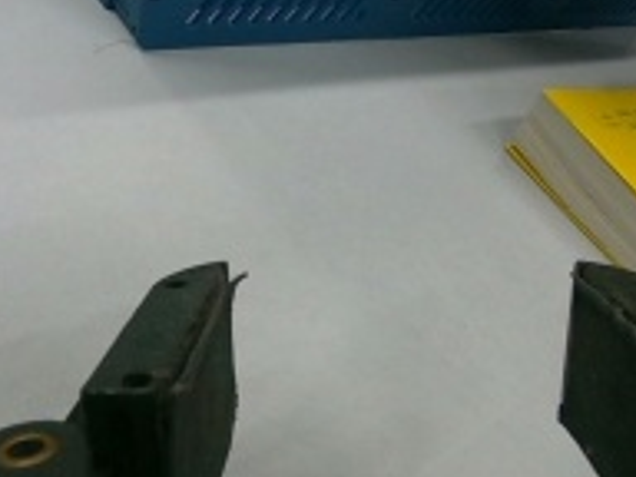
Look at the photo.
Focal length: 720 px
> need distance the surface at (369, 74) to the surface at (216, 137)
66 mm
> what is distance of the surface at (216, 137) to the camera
184 mm
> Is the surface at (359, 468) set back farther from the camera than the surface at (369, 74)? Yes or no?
no
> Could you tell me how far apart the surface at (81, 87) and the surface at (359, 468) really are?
116 mm
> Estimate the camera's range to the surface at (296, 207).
175 mm
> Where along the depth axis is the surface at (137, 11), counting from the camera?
193 mm
